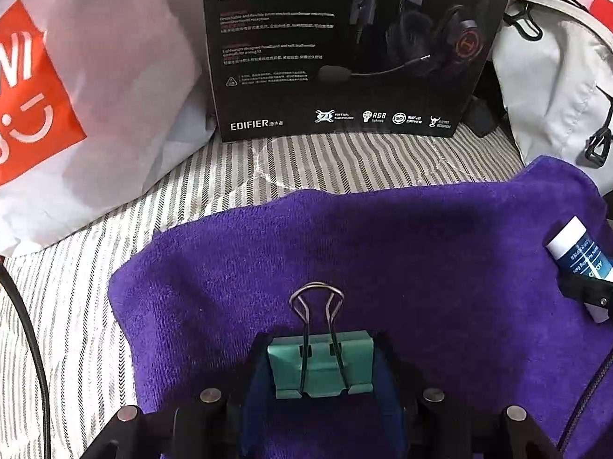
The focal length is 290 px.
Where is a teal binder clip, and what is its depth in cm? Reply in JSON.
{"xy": [329, 363], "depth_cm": 10.7}
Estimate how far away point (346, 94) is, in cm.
18.2
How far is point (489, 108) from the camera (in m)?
0.238
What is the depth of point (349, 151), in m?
0.207
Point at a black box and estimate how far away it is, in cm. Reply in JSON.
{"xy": [337, 37], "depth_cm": 14.0}
